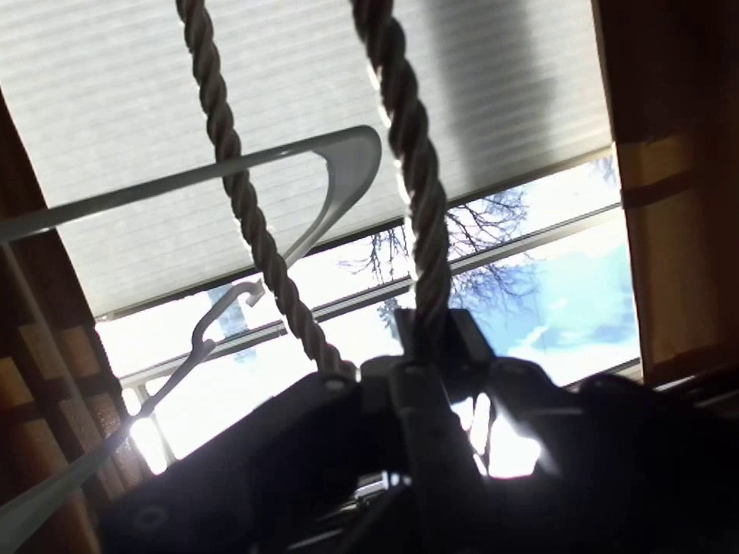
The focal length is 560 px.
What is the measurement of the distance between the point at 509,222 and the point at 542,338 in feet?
1.17

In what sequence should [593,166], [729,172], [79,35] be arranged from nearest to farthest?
[79,35], [729,172], [593,166]

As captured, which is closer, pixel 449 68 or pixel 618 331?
pixel 449 68

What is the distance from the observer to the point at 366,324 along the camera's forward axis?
4.129 feet

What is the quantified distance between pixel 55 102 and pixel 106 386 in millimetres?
439

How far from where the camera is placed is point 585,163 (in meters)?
1.09

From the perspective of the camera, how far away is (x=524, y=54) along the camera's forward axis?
3.293 feet

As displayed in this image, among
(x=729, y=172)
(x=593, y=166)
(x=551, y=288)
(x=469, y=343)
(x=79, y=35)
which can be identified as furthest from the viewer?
(x=551, y=288)

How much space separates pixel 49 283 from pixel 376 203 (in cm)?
55.8

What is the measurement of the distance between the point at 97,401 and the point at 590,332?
3.768ft

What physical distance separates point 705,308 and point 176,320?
0.95 meters

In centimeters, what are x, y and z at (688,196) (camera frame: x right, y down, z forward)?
(52.3, -13.2, 97.2)

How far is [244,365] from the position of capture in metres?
1.25

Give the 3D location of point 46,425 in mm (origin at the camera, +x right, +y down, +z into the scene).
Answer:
(-464, 213, 779)

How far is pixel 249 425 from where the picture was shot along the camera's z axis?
10.4 cm

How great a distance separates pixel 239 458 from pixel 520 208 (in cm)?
120.2

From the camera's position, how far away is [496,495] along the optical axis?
83 millimetres

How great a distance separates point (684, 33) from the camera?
2.874 ft

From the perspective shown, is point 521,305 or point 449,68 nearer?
point 449,68

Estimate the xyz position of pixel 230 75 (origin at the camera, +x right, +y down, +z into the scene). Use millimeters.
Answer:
(-219, -318, 876)

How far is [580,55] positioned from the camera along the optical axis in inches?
40.57

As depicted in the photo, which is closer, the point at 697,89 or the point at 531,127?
the point at 697,89

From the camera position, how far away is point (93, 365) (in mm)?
840
